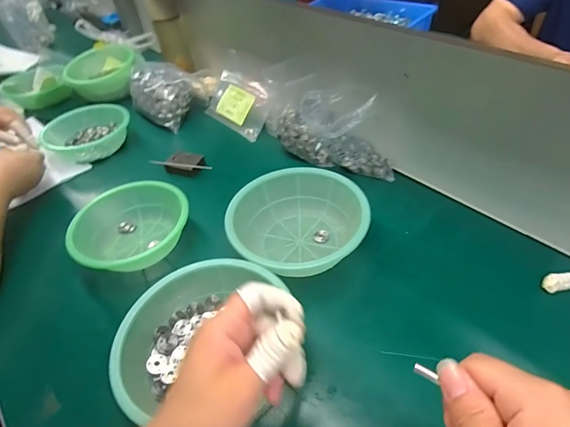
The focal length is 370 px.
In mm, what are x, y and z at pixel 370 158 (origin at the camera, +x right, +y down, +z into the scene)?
(146, -94, 632)

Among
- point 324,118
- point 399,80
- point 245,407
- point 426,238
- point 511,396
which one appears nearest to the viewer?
point 511,396

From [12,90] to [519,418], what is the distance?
1128mm

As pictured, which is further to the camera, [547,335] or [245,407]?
[547,335]

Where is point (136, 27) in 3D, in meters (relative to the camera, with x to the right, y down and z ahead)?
(-0.460, -0.577, 1.181)

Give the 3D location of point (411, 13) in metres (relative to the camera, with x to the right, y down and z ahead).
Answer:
(0.366, -0.577, 1.071)

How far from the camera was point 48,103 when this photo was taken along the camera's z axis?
932mm

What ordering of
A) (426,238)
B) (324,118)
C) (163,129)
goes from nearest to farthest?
1. (426,238)
2. (324,118)
3. (163,129)

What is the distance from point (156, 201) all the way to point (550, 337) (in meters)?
0.586

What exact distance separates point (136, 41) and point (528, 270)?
3.664 ft

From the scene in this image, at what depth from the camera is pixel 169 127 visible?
0.801 metres

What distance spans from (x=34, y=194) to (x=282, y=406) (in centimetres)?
59.1

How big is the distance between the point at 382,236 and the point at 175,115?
1.716 feet

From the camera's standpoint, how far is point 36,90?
907mm

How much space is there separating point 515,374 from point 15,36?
159.0cm

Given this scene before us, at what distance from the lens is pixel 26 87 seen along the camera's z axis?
933 mm

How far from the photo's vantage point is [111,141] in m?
0.761

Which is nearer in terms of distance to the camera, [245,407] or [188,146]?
[245,407]

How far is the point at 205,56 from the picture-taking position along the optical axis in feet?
3.158

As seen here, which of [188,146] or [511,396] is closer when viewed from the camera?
[511,396]

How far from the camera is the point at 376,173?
621 mm

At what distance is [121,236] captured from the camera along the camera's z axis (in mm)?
598

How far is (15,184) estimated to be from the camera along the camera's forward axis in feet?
1.987
